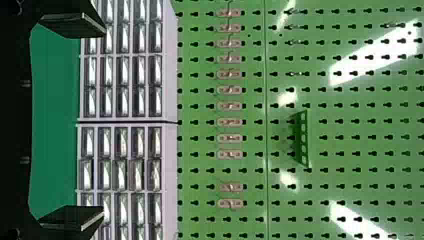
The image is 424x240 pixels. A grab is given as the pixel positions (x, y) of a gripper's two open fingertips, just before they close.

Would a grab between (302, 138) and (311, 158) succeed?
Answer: No

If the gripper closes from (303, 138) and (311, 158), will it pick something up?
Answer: No

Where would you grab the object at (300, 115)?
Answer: [[295, 140], [318, 148]]

